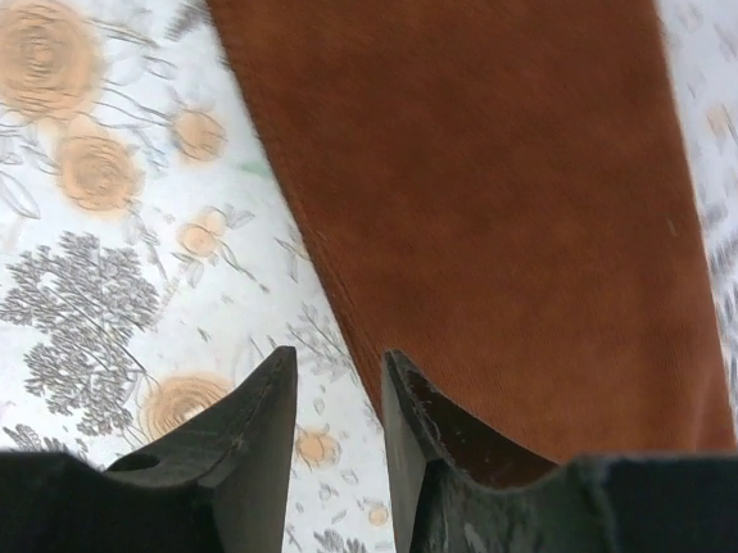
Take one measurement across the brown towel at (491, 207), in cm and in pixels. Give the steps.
Physical span ≈ 15.0 cm
Endpoints: (305, 239), (687, 174)
Apparent span = √((687 − 305)² + (239 − 174)²) = 387 px
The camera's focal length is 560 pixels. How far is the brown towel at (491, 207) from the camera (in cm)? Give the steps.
Distance from the camera = focal length × physical span ÷ apparent span = 560 × 15.0 ÷ 387 = 21.7 cm
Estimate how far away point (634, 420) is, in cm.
24.9
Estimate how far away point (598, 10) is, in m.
0.193
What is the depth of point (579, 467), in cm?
3.3
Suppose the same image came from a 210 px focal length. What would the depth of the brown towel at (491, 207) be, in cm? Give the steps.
Distance from the camera = focal length × physical span ÷ apparent span = 210 × 15.0 ÷ 387 = 8.1 cm
